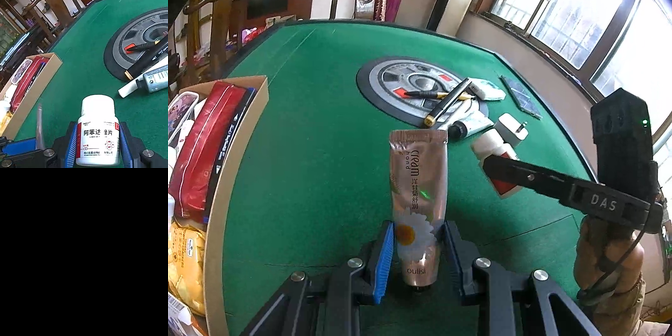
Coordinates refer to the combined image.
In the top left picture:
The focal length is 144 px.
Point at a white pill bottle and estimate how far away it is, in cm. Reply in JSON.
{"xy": [98, 132], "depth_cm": 9.9}
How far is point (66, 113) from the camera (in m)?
0.238
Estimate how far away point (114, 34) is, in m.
0.315
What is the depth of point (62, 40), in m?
0.514
